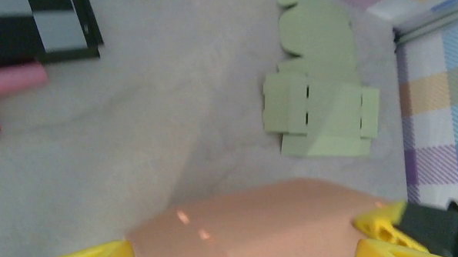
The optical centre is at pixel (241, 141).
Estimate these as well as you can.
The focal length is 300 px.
- Quick one: the pink cylinder relative to the gripper fingertips, in cm, axes x right, y down, z forward?
= (-23.2, -10.0, 21.6)
